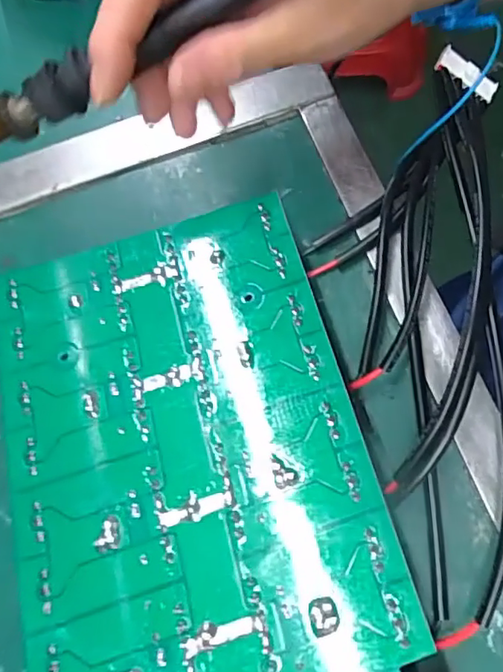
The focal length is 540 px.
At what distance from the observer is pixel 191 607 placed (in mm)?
199

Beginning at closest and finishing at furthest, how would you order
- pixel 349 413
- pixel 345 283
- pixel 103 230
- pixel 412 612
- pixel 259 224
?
pixel 412 612
pixel 349 413
pixel 259 224
pixel 345 283
pixel 103 230

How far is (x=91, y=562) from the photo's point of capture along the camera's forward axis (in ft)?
0.69

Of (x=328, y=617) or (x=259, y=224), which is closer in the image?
(x=328, y=617)

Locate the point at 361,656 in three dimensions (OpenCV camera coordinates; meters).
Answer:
(0.037, 0.101, 0.185)

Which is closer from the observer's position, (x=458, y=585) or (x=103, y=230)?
(x=458, y=585)

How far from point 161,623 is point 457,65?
11.21 inches

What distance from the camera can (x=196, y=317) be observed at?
22.8 cm

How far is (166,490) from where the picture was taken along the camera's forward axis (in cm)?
21.0

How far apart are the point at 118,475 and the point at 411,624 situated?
0.11m

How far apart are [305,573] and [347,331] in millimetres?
114

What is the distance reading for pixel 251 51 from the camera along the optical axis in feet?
0.63

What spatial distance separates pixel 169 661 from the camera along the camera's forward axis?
19.5 centimetres

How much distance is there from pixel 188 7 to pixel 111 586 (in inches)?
8.10

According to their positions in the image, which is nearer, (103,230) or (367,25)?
(367,25)

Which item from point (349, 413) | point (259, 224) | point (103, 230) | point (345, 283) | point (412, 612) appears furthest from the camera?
point (103, 230)

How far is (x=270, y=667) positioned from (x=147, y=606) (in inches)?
1.79

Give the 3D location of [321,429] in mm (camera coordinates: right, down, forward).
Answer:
(27, 34, 206)

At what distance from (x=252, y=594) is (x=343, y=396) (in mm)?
73

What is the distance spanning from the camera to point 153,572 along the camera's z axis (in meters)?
0.20

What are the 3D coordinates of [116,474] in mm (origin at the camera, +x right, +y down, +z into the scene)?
(-48, 49, 216)

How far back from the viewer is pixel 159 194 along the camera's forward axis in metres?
0.31

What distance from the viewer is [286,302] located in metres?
0.22
